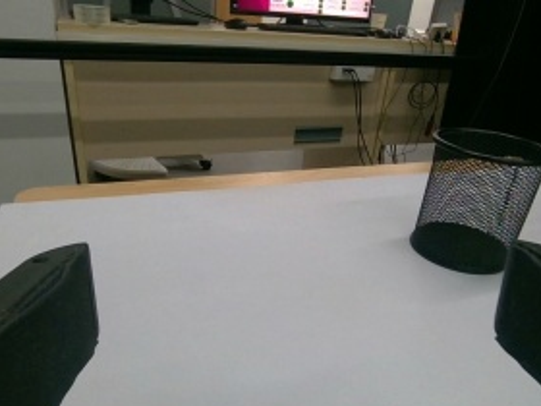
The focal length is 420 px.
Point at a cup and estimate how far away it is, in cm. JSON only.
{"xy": [487, 167], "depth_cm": 30.0}
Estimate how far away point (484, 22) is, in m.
1.34
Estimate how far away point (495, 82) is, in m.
1.36
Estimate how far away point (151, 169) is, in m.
2.00
